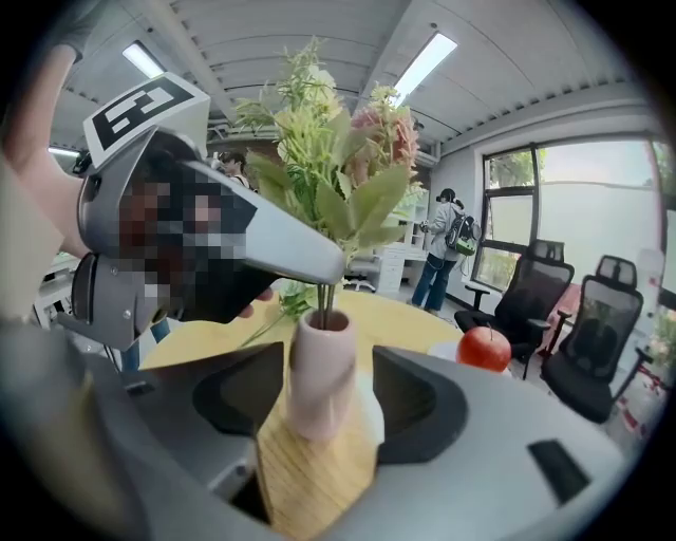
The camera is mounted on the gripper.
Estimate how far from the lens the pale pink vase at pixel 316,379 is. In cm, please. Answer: about 9.6 centimeters
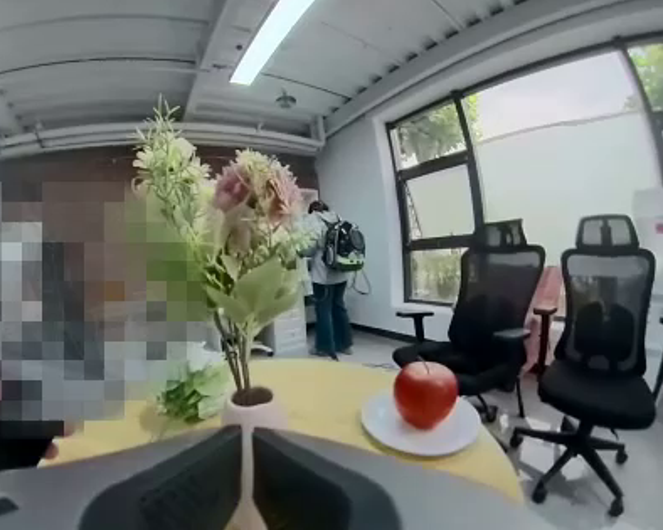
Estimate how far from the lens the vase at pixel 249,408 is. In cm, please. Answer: about 14.2 centimeters
